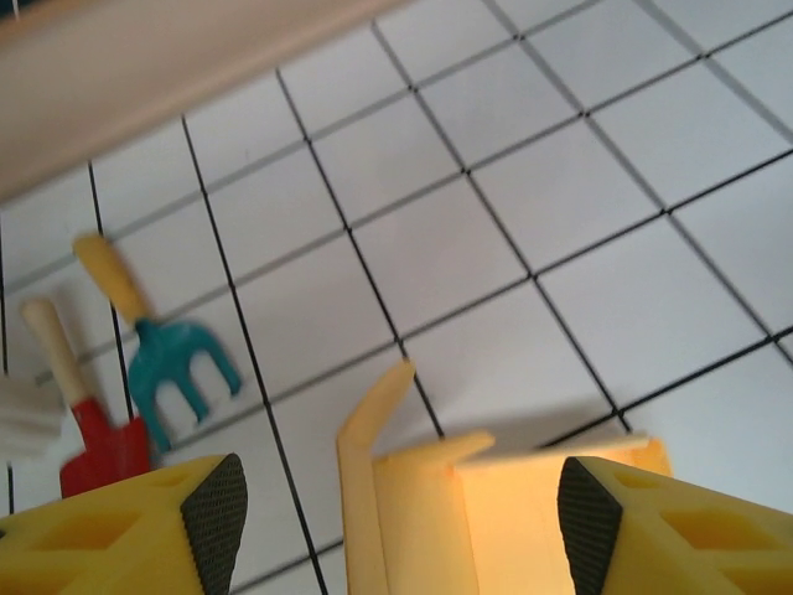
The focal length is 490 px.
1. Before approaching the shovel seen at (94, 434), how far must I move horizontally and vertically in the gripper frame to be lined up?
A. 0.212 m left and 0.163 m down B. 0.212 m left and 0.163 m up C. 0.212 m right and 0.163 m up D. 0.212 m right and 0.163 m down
A
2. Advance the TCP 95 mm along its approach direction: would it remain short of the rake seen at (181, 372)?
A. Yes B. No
A
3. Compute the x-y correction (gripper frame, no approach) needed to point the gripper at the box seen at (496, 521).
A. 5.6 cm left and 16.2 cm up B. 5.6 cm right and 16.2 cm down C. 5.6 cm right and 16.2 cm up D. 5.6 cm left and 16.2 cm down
B
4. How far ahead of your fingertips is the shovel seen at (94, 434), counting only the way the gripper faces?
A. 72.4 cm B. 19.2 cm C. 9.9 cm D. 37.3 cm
B
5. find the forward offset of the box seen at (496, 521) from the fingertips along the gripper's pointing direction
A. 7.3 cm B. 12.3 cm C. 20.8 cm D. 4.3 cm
B
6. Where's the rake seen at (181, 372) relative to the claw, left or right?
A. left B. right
A
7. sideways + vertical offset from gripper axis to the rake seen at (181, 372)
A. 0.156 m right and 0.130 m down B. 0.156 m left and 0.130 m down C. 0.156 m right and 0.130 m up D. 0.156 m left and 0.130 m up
B
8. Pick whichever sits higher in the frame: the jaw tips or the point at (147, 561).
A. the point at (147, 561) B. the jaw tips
B
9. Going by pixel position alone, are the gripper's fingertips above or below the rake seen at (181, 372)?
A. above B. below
B
